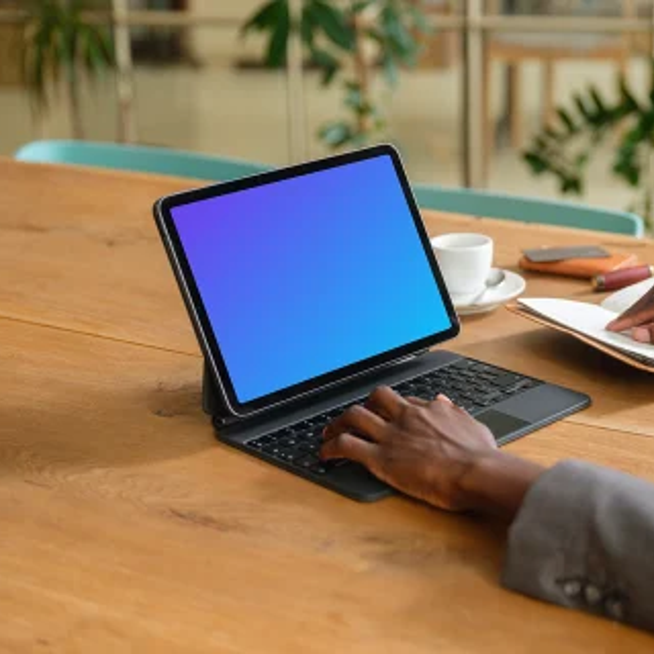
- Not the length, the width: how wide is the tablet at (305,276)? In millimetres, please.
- 250 millimetres
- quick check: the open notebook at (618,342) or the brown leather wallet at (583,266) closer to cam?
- The open notebook
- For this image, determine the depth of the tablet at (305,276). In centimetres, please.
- 191.8 centimetres
